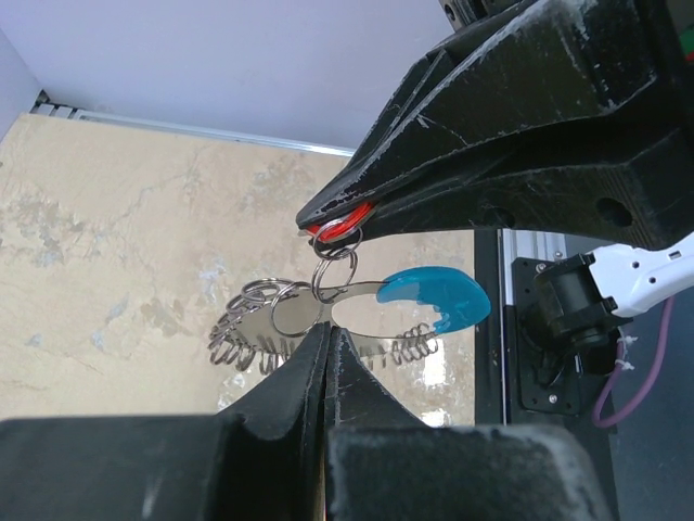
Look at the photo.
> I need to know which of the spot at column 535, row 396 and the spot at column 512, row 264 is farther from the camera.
The spot at column 512, row 264.
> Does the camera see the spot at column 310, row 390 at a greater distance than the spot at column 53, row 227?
No.
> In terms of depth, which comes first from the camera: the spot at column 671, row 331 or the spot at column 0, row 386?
The spot at column 0, row 386.
